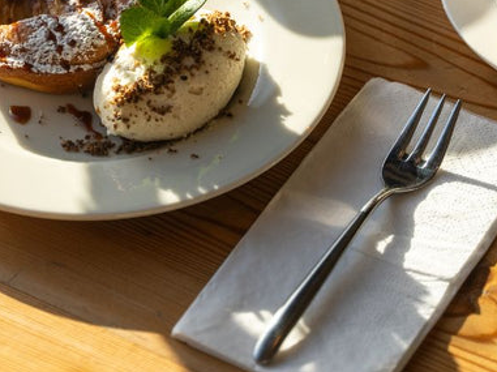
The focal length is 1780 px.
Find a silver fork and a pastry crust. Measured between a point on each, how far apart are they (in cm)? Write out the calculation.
Silver fork: at (394, 183), depth ~ 71.5 cm
Pastry crust: at (41, 11), depth ~ 77.1 cm
Offset across the image ~ 16.5 cm
Depth offset = 77.1 - 71.5 = 5.6 cm
Distance = sqrt(offset across the image**2 + depth offset**2) = sqrt(16.5**2 + 5.6**2) = 17.4 cm
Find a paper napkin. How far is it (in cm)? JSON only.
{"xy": [373, 261], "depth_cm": 68.9}
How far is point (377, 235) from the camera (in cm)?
69.9
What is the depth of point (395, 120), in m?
0.746
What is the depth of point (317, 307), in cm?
67.3
